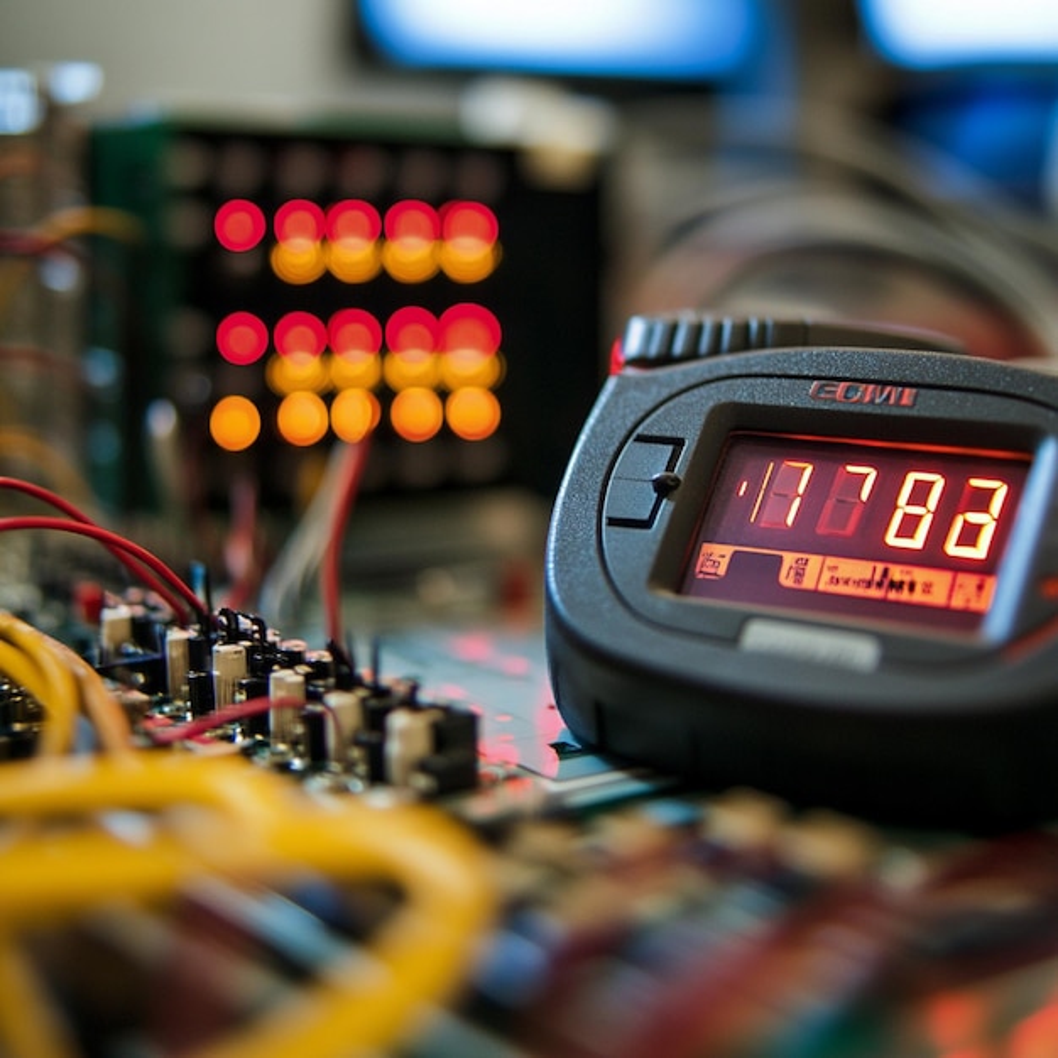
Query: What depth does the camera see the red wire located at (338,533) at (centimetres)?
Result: 45.8 cm
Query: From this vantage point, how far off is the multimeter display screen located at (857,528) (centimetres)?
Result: 35.9 cm
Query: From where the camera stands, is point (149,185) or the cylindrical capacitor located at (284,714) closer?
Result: the cylindrical capacitor located at (284,714)
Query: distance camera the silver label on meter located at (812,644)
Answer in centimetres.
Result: 34.0 cm
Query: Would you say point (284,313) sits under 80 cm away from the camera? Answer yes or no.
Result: yes
